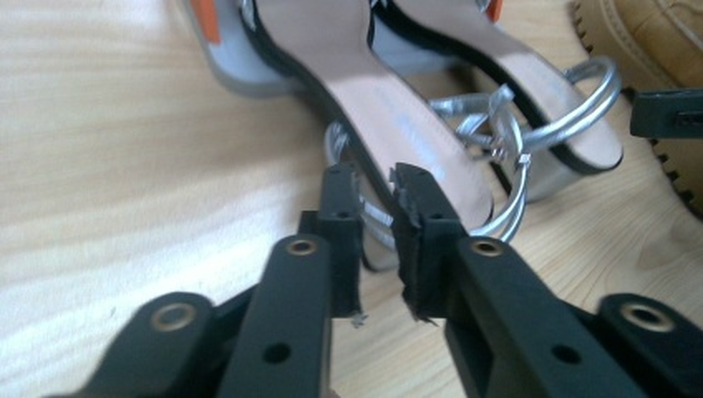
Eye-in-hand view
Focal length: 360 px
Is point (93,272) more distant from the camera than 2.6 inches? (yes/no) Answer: Yes
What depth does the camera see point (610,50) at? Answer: 13.2 inches
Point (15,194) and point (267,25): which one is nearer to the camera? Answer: Point (15,194)
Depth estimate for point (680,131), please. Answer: 7.8 inches
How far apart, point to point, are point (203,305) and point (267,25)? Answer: 6.9 inches
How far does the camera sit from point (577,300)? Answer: 8.5 inches
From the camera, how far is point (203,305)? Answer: 2.4 inches
